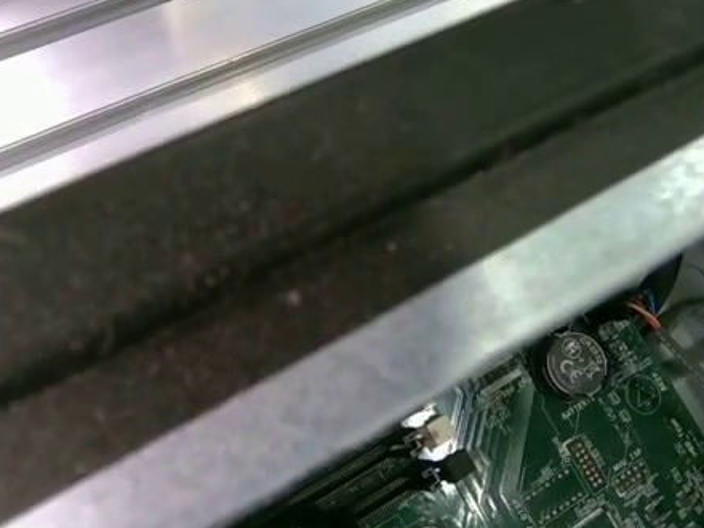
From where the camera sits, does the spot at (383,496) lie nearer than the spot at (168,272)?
no
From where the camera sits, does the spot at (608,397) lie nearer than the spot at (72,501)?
no
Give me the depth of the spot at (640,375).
around 8.3 inches
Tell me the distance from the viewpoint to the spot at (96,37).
around 8.5 inches
